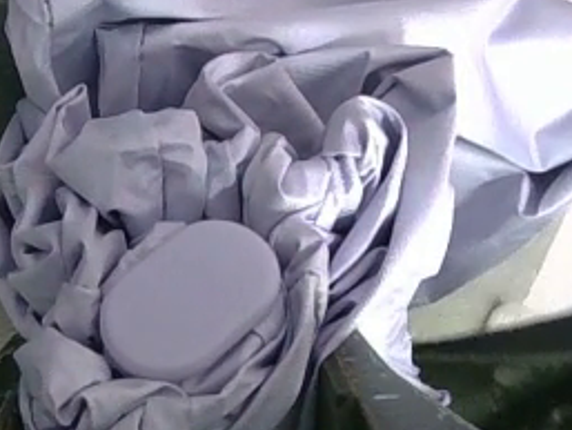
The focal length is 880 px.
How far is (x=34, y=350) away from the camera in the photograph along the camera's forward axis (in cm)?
10.9

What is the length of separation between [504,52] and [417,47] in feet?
0.154

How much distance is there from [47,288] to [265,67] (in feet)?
0.153

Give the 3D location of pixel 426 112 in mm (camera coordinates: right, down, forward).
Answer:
(22, -17, 143)

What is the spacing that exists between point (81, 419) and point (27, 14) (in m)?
0.057

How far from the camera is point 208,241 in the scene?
4.46 inches

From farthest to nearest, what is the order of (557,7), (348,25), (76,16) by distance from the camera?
(557,7) > (348,25) > (76,16)

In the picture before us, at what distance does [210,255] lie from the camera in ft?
0.370

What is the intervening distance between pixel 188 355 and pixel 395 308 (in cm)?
4.3

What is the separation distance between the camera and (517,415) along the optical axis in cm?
23.2

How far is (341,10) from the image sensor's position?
151mm

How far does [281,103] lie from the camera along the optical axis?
0.423 feet

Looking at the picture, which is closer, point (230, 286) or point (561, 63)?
point (230, 286)

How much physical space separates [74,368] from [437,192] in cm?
6.3

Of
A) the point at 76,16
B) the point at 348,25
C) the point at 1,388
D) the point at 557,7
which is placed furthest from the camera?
the point at 557,7

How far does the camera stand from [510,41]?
189 mm

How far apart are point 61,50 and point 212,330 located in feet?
0.158

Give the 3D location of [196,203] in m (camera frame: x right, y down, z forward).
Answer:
(-0.012, -0.002, 0.117)

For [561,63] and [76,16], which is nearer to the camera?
[76,16]

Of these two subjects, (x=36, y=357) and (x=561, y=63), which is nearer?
(x=36, y=357)

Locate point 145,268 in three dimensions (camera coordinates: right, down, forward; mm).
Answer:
(-18, 7, 112)

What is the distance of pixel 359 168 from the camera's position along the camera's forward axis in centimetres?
12.7

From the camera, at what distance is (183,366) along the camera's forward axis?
0.108 metres
